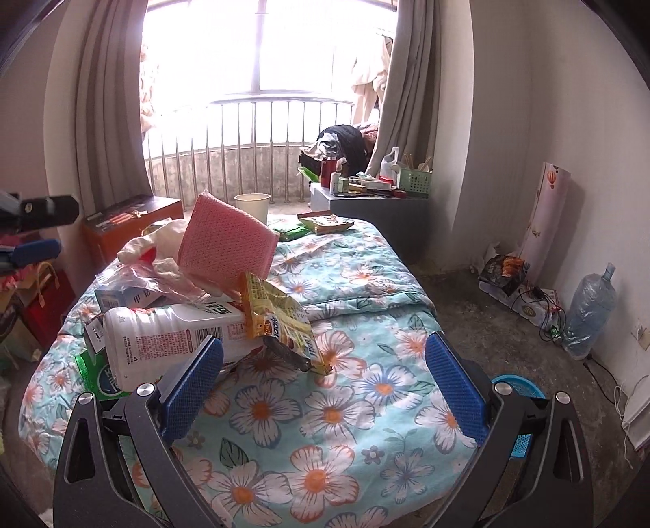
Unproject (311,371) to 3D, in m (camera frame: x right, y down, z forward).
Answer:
(-0.012, 0.109, 0.252)

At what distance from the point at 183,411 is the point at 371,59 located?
2342 mm

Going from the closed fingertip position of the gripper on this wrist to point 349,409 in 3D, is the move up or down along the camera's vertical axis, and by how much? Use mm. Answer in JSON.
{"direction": "down", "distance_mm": 97}

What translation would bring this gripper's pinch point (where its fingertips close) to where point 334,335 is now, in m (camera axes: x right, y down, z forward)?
(0.013, 0.044, 0.168)

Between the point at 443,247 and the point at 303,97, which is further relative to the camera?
the point at 303,97

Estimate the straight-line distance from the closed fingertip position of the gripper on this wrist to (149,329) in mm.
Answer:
129

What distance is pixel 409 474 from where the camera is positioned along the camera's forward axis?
0.491 feet

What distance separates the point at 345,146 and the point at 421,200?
634 millimetres

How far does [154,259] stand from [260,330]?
15.2cm

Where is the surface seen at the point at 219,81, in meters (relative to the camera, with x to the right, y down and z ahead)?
(-1.001, -1.814, 1.769)

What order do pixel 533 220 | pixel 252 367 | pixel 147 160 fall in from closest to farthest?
1. pixel 252 367
2. pixel 533 220
3. pixel 147 160

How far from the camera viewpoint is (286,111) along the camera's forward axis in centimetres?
199.1

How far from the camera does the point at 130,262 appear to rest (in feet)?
0.722

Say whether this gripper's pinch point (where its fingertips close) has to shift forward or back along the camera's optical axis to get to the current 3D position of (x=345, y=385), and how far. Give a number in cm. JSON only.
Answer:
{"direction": "forward", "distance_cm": 10.7}

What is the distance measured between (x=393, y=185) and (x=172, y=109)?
6.859 feet

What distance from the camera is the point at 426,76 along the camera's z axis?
1.065 metres

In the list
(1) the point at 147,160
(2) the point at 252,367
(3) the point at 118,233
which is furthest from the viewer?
(1) the point at 147,160

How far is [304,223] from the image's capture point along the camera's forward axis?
571 millimetres

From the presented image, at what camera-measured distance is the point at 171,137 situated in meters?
1.824

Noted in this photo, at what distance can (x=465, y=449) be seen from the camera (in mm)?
161

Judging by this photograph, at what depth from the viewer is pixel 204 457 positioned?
153mm

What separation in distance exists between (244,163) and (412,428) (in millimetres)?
2452

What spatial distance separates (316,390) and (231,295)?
0.130 m

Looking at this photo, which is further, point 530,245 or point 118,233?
point 530,245

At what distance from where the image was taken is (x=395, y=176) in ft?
4.179

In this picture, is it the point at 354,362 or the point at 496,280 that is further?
the point at 496,280

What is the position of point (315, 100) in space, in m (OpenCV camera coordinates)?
(-0.068, -1.573, 1.965)
